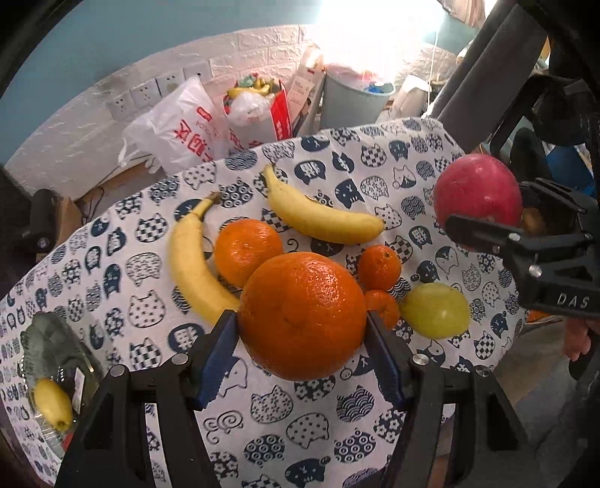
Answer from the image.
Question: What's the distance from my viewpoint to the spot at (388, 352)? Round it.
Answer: Roughly 8 centimeters

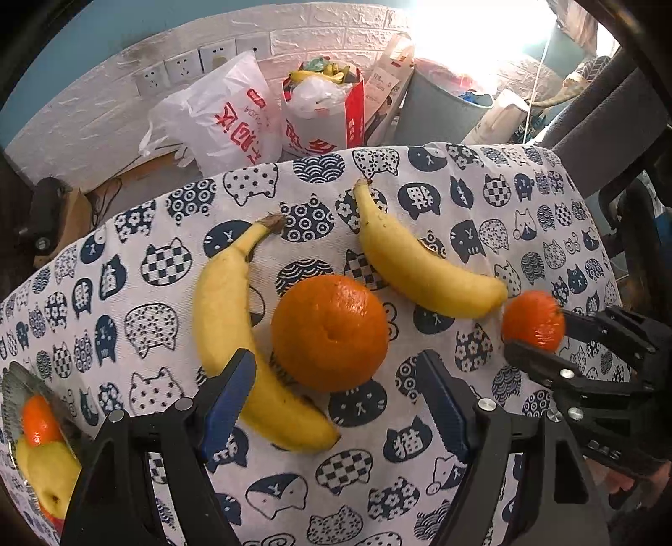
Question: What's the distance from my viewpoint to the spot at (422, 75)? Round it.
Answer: Roughly 44 centimeters

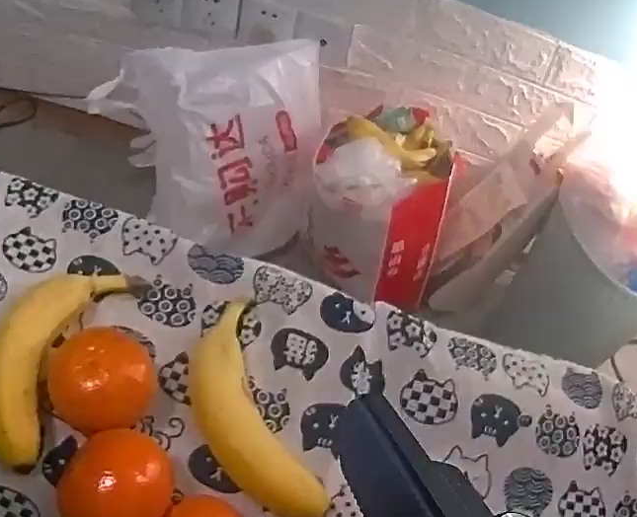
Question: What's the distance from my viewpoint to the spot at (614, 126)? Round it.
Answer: Roughly 81 centimeters

